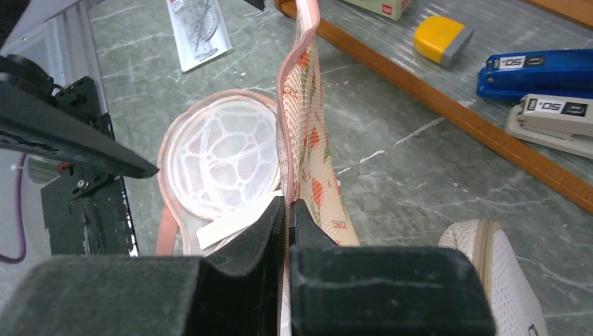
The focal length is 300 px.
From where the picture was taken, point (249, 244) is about 8.6 centimetres away.
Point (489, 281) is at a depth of 16.9 centimetres.
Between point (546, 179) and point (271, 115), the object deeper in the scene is point (271, 115).
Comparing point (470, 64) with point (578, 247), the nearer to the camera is point (578, 247).
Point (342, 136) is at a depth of 35.7 centimetres.
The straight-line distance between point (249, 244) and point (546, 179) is 30.1 centimetres.
